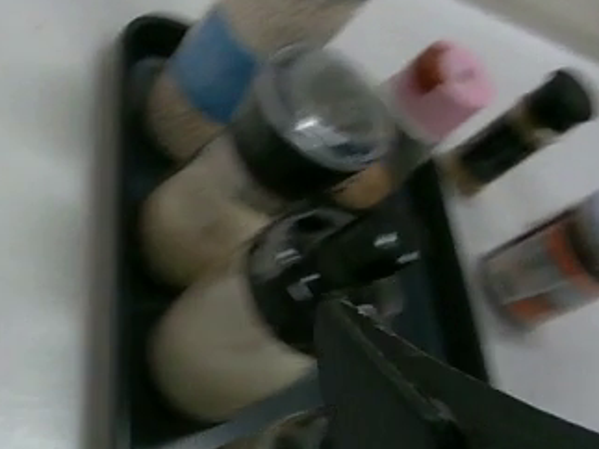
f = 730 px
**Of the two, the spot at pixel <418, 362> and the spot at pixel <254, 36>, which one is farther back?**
the spot at pixel <254, 36>

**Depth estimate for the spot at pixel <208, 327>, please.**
30.7 cm

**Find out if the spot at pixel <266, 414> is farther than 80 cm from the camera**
no

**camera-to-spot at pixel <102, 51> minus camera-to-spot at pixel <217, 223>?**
8.7 cm

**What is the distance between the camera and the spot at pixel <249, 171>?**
30.3 cm

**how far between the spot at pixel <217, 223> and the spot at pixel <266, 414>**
10.4 cm

